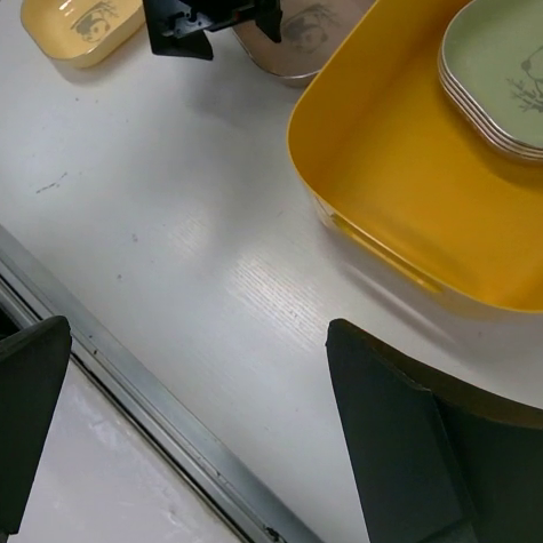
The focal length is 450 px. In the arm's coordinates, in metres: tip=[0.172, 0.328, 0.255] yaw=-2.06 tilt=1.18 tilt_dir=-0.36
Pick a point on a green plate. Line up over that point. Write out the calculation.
Green plate: at (504, 46)
Where the gripper would land: (294, 375)
Offset right in the picture ≈ 0.186 m
Offset up in the picture ≈ 0.254 m
Picture right, in the arm's axes = (cos(yaw), sin(yaw)) = (cos(-2.06), sin(-2.06)) = (-0.470, -0.883)
Picture up, in the arm's axes = (-sin(yaw), cos(yaw)) = (0.883, -0.470)
Move = offset right × picture right + offset up × picture up = 0.186 × (-0.470, -0.883) + 0.254 × (0.883, -0.470) = (0.137, -0.284) m
New position = tip + move = (0.172, 0.328) + (0.137, -0.284) = (0.309, 0.044) m
Distance to move = √(0.137² + (-0.284)²) = 0.315 m
Lined up before moving (within 0.02 m)? 0.315 ≥ 0.02, so no
